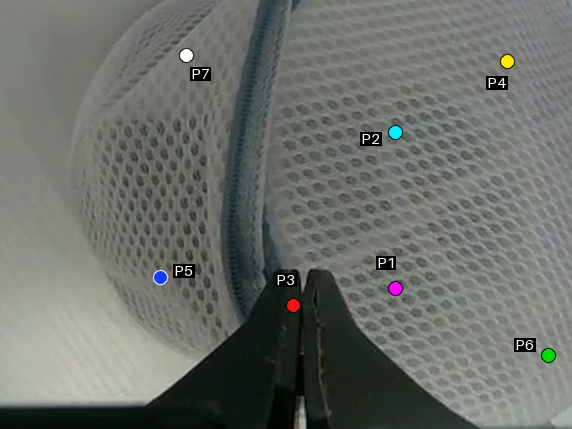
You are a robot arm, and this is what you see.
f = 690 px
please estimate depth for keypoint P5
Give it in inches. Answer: Estimated at 6.9 inches.
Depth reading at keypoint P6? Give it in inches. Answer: The depth is 7.4 inches.
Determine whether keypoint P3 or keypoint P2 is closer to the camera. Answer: Keypoint P3 sits closer.
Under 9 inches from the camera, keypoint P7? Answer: yes
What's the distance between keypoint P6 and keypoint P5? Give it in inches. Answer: I'd say 4.2 inches.
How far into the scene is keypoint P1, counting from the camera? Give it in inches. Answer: 6.7 inches from the camera.
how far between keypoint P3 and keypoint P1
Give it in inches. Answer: Around 2.2 inches.
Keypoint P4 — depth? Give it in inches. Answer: Approximately 7.5 inches.
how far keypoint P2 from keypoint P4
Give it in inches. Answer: 1.8 inches
